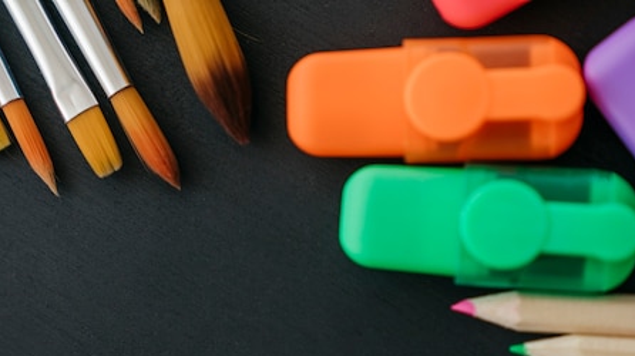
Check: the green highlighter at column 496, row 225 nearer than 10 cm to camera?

no

